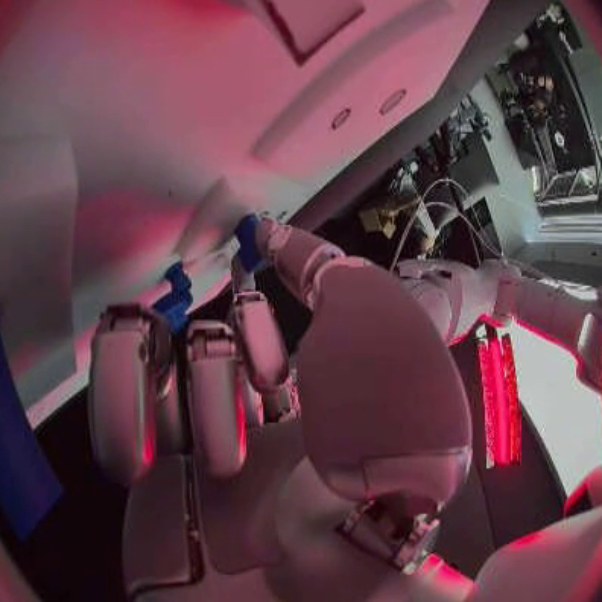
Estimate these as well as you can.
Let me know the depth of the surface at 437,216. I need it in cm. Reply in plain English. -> Roughly 116.1 centimetres from the viewpoint.
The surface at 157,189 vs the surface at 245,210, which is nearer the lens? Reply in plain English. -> The surface at 157,189 sits closer.
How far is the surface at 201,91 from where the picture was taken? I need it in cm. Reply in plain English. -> Around 4.3 centimetres.
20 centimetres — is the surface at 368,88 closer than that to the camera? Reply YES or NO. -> YES
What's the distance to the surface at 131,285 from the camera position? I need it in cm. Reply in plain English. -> 9.2 centimetres from the camera.
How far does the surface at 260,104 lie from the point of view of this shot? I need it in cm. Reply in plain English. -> Approximately 6.2 centimetres.
